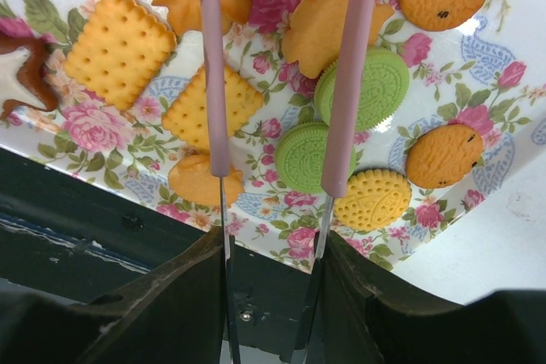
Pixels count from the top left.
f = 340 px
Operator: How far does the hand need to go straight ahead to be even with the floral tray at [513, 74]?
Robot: Looks like 7.1 centimeters.
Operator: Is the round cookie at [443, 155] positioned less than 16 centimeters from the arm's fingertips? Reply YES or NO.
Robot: YES
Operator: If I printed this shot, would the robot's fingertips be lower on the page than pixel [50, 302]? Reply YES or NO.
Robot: NO.
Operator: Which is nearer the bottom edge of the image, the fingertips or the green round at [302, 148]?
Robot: The fingertips are nearer the bottom of the image than the green round at [302, 148].
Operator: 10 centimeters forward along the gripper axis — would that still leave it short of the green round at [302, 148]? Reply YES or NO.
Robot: NO
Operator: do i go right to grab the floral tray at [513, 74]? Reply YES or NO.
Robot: YES
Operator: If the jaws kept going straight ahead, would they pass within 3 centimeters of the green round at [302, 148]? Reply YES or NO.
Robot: YES
